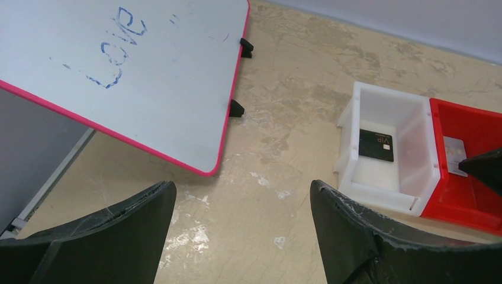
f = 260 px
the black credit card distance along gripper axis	21.7 cm.
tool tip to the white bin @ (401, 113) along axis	24.4 cm.
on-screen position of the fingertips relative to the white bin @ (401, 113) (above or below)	Below.
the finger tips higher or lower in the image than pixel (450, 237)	Higher.
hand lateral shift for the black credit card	Right 21.7 cm.
